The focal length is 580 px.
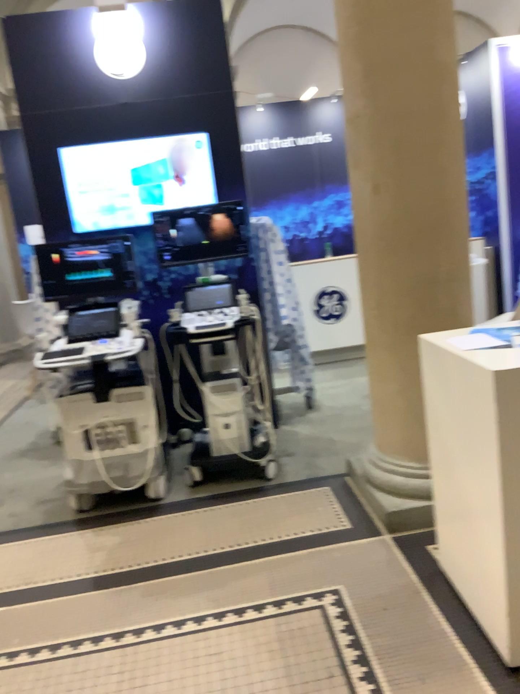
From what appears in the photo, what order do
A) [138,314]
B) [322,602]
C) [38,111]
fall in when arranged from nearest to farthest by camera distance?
[322,602], [138,314], [38,111]

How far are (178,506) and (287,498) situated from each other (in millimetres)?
612

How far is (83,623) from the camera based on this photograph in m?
2.32

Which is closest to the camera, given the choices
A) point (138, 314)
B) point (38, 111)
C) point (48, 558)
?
point (48, 558)

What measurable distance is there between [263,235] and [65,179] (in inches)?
54.7

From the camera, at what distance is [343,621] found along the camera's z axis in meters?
2.16

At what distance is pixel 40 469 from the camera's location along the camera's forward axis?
4164mm

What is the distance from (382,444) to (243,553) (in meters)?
0.86

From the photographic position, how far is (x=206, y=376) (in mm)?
3590

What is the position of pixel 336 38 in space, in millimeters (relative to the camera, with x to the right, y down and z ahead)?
(359, -1403, 2709)

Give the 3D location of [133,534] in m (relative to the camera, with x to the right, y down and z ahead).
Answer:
(-0.66, 1.02, 3.05)

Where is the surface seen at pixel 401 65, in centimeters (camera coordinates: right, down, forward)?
(61, -119, 252)

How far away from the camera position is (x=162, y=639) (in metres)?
2.20

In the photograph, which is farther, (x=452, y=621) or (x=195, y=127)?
(x=195, y=127)

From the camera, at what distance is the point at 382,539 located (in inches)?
106

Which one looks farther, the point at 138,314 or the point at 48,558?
the point at 138,314

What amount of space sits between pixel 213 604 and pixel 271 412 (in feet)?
7.00

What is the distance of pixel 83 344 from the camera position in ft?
10.7

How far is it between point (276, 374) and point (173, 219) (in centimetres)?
156

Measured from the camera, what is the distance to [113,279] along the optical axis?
11.2ft

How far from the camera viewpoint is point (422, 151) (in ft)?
8.38

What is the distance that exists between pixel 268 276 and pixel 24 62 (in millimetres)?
2112

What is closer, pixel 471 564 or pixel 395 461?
pixel 471 564
